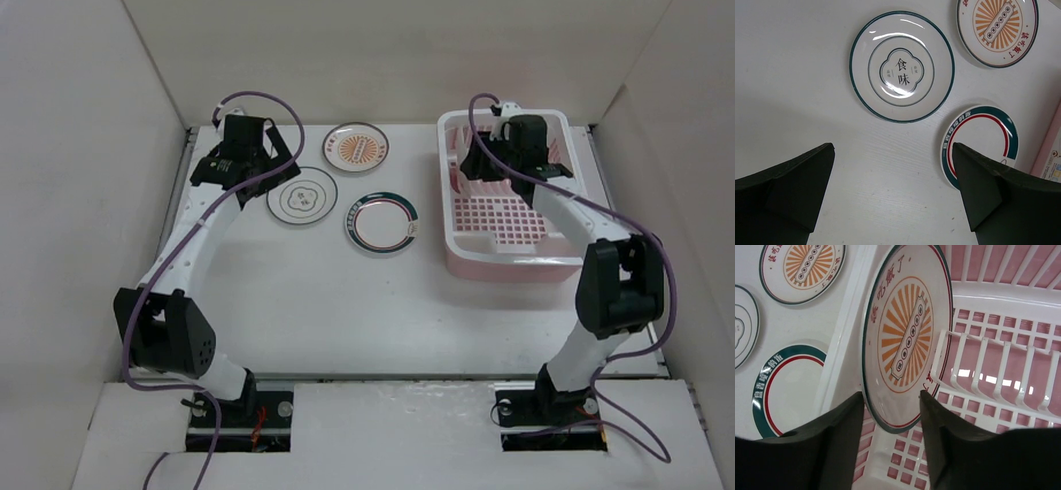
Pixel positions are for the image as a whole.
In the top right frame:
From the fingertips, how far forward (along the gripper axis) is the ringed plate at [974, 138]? approx. 5.8 inches
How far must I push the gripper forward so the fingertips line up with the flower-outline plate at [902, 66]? approx. 8.3 inches
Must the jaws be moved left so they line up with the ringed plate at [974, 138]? nope
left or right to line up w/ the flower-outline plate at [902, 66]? right
